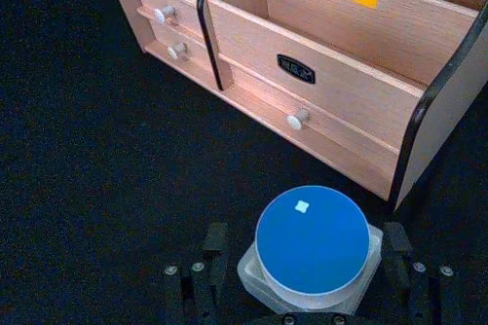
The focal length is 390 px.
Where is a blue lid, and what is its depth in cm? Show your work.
Pixel: (313, 234)
Endpoints: (256, 240), (368, 240)
Apparent size = 368 − 256 = 112 px
Real size ≈ 4.9 cm
Depth = focal length × real size / apparent size = 390 × 4.9 / 112 = 17.1 cm
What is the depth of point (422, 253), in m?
0.22
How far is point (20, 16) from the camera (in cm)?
43.7
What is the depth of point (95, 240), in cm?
24.5
